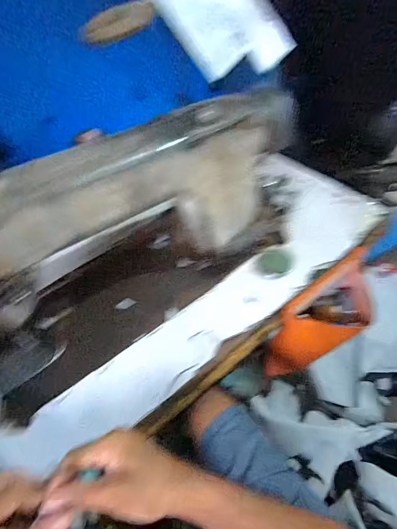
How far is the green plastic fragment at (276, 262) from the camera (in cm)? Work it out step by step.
Edge pixels: (255, 262), (292, 262)
True size ≈ 6.1 cm
Apparent size = 292 - 255 = 37 px
Focal length ≈ 330 px
Distance = focal length * true size / apparent size = 330 * 6.1 / 37 = 54.4 cm
